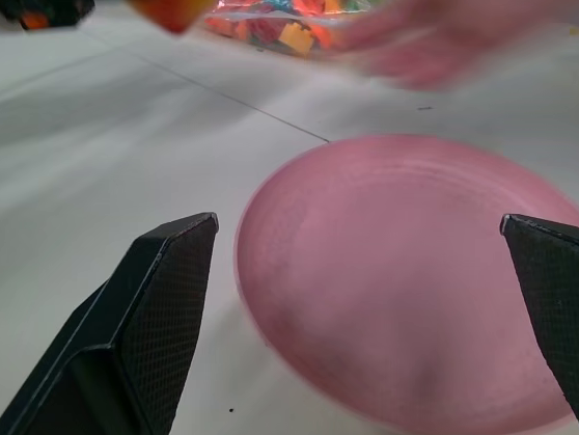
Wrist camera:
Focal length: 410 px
Please tell me whether the spot at [384, 349] or the spot at [212, 32] is farther from the camera.
The spot at [212, 32].
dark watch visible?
No.
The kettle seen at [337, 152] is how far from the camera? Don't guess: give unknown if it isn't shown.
unknown
What distance separates the spot at [447, 166] from the plate seen at [408, 279]? Don't guess: give unknown if it isn't shown.
103 millimeters.
